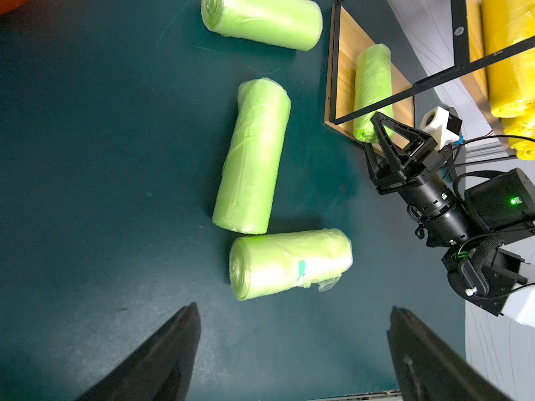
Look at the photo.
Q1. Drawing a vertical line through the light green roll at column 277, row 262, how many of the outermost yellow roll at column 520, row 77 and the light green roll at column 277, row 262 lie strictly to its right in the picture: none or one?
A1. one

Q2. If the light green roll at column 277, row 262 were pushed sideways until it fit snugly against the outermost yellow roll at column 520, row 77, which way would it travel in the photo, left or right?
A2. right

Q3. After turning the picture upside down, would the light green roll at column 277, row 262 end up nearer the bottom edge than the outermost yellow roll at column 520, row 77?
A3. no

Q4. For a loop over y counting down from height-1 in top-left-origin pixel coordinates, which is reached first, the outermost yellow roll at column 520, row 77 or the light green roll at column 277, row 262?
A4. the light green roll

